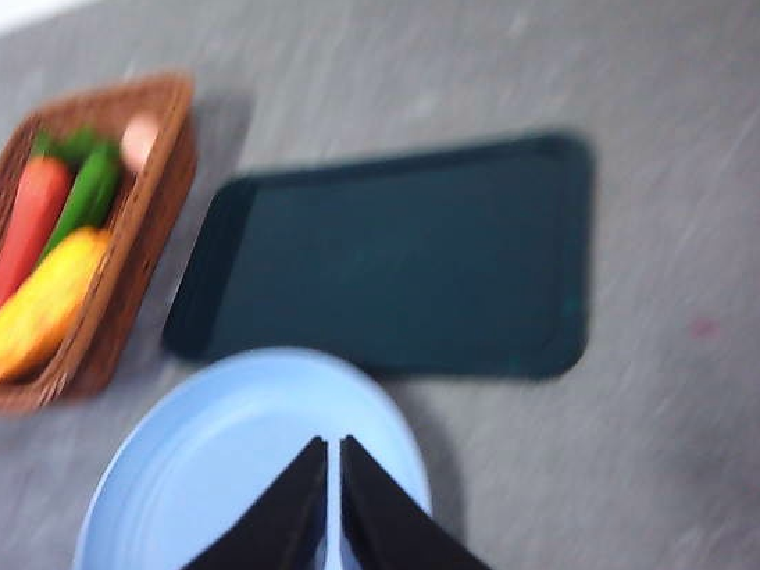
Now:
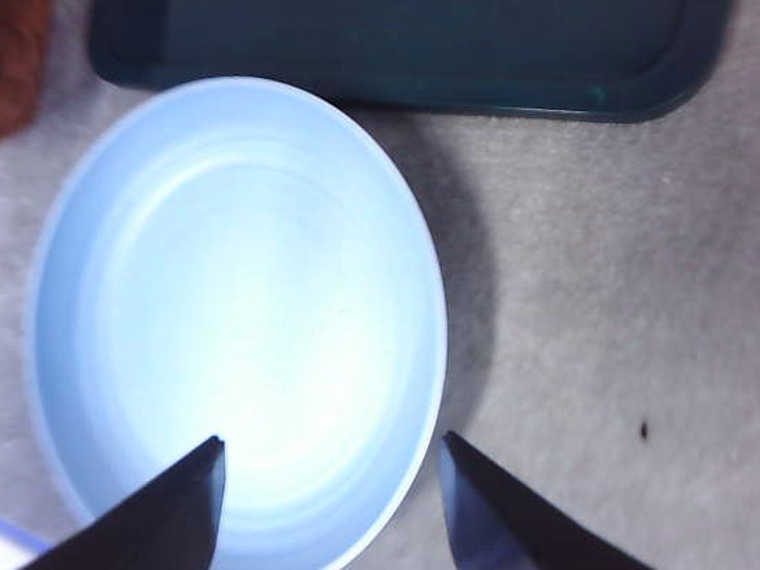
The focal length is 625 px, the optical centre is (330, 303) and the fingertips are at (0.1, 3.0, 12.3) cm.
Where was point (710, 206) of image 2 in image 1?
[598, 431]
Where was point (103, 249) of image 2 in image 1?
[151, 479]
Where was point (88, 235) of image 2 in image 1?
[144, 465]
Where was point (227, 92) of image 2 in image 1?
[268, 359]
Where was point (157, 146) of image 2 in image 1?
[211, 397]
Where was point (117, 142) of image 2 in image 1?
[184, 394]
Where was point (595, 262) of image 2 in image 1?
[529, 470]
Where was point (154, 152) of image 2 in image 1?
[208, 401]
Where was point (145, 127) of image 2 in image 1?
[206, 383]
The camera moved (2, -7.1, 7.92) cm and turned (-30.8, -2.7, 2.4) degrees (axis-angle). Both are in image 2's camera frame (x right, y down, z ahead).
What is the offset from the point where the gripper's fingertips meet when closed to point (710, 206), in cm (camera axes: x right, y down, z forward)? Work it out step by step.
Match in image 1: (598, 431)
Lens distortion: small
With the camera's turn undone = (598, 431) rotated by (30.8, 2.7, -2.4) degrees = (645, 71)
Parallax in y = 71 − 206 = -135 px
Pixels from centre = 71 − 303 = -232 px
Depth = (focal length × move down − pixels from centre × move ahead) ÷ parallax = (625 × (-7.1) − (-232) × 7.92) ÷ (-135) = (-4437.5 − (-1837.44)) ÷ (-135) = -2600.06 ÷ (-135) = 19.3 cm
Right of the camera = (x − centre x) × depth ÷ focal length = (710 − 330) × 19.3 ÷ 625 = 11.7 cm
Down from the camera = (y − centre y) × depth ÷ focal length = (206 − 303) × 19.3 ÷ 625 = -3.0 cm
From the fingertips = (right, down, depth) − fingertips = (11.7, -3.0, 19.3) − (0.1, 3.0, 12.3) = (11.6, -6.0, 7.0) cm
Would closing now pinch that exact spot? no
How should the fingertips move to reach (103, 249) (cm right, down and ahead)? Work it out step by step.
Match in image 1: (151, 479)
Lens distortion: small
With the camera's turn undone = (151, 479) rotated by (30.8, 2.7, -2.4) degrees = (184, 141)
Parallax in y = 141 − 249 = -108 px
Pixels from centre = 141 − 303 = -162 px
Depth = (focal length × move down − pixels from centre × move ahead) ÷ parallax = (625 × (-7.1) − (-162) × 7.92) ÷ (-108) = (-4437.5 − (-1283.04)) ÷ (-108) = -3154.46 ÷ (-108) = 29.2 cm
Right of the camera = (x − centre x) × depth ÷ focal length = (103 − 330) × 29.2 ÷ 625 = -10.6 cm
Down from the camera = (y − centre y) × depth ÷ focal length = (249 − 303) × 29.2 ÷ 625 = -2.5 cm
From the fingertips = (right, down, depth) − fingertips = (-10.6, -2.5, 29.2) − (0.1, 3.0, 12.3) = (-10.7, -5.5, 16.9) cm
Would closing now pinch that exact spot? no
